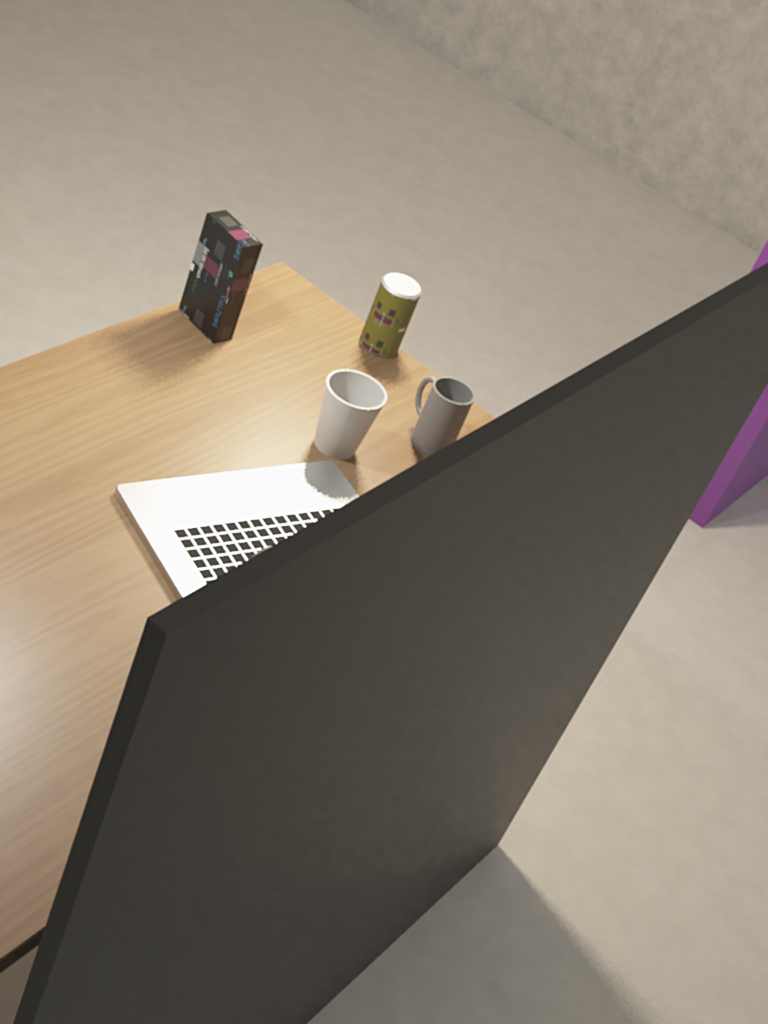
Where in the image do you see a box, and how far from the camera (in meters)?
[220, 276], 2.437 meters

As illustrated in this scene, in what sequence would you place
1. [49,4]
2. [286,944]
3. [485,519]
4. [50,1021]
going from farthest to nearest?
[49,4] → [286,944] → [485,519] → [50,1021]

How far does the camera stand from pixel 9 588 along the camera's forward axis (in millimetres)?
1961

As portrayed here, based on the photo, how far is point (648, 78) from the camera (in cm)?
518.4

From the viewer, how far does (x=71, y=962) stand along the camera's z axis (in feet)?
4.723

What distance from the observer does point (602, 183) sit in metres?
5.224

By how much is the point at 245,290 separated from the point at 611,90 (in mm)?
3140

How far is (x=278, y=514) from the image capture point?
2212 mm

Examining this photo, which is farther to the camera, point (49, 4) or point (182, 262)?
point (49, 4)

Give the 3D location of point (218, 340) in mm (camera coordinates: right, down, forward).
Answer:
(-252, -261, 2491)

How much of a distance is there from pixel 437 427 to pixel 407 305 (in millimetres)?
244

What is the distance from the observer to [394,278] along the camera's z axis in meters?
2.569

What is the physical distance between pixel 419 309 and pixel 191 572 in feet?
7.539

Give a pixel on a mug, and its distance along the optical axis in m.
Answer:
(440, 413), 2.402 m

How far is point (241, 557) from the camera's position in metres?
2.120

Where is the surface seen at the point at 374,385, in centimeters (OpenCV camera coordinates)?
(-1.4, -18.3, 236.3)

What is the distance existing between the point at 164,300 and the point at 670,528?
1.861 m

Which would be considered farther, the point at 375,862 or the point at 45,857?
the point at 375,862

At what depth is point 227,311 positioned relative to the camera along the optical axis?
8.063ft
